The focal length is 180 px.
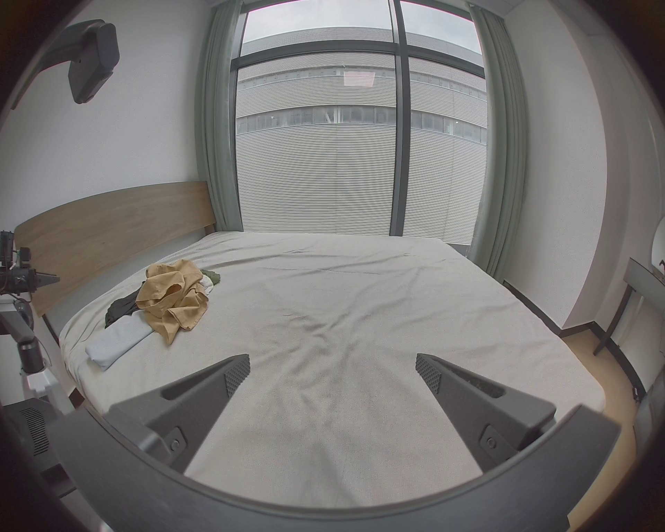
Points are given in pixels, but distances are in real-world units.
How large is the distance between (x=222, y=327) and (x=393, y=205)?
4.710 ft

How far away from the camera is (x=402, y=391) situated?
0.948 ft

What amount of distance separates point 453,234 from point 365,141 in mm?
1079

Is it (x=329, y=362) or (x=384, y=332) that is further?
(x=384, y=332)

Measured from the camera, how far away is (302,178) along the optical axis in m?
1.392

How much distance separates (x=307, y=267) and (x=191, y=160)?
1.461 metres

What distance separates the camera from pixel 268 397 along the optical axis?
282 mm

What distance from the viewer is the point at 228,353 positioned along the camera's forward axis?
371mm

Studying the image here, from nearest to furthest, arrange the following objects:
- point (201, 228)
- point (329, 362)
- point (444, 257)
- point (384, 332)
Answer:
point (329, 362) → point (384, 332) → point (444, 257) → point (201, 228)

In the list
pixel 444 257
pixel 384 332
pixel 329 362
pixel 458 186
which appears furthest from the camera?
pixel 458 186

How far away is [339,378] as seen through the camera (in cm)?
32.6

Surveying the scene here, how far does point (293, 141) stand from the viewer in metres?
1.275

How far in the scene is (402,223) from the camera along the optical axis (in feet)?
4.493

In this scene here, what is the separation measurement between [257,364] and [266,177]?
1.494 metres

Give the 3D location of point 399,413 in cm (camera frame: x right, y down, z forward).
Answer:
(11.8, 25.7, 24.9)

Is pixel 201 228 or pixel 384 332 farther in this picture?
pixel 201 228

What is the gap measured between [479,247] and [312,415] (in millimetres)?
1686

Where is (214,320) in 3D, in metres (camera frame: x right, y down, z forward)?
(-0.355, 0.162, 0.474)

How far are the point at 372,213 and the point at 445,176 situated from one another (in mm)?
688

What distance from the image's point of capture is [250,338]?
16.60 inches

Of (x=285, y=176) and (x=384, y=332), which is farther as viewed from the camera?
(x=285, y=176)

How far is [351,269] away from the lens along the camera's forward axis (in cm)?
79.2

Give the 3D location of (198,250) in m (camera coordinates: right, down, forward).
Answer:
(-0.875, -0.104, 1.006)
